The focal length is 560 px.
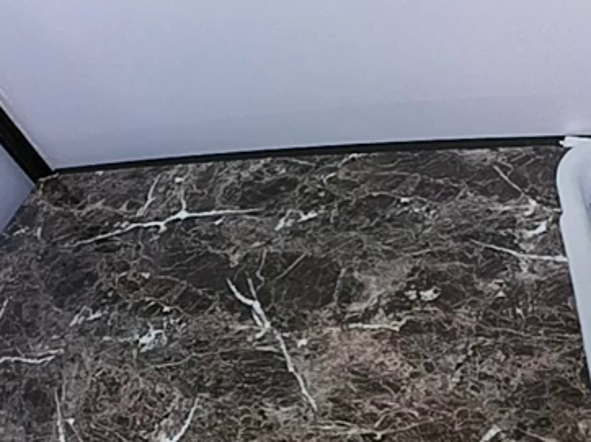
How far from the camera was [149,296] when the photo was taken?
553mm

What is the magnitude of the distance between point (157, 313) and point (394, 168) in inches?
10.73

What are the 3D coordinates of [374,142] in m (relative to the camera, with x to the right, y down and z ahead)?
(0.087, -0.087, 0.610)

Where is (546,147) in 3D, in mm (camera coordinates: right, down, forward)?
(234, -69, 485)

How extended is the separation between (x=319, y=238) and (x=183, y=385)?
0.594 ft

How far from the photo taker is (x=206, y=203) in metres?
0.62

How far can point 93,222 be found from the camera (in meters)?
0.68

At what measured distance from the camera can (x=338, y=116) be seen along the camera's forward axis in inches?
23.48

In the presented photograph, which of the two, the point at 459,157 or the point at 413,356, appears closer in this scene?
the point at 413,356

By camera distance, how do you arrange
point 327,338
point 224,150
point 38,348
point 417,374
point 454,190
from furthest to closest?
point 224,150, point 38,348, point 454,190, point 327,338, point 417,374

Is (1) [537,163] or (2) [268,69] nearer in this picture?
(1) [537,163]

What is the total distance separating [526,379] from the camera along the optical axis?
35.3cm

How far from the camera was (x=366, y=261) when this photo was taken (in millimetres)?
479

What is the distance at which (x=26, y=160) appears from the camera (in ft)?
2.79

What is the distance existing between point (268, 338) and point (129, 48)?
1.231 ft

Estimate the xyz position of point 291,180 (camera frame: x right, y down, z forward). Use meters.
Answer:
(-0.004, -0.043, 0.591)

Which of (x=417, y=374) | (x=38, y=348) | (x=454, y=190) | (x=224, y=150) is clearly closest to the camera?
(x=417, y=374)

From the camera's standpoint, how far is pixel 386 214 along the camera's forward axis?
0.51 meters

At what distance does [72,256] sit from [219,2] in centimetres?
35.4

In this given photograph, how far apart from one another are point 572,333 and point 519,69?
24.8cm

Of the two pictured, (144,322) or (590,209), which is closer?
(590,209)

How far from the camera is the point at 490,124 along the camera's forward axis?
1.756 feet

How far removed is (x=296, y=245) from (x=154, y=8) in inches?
11.59
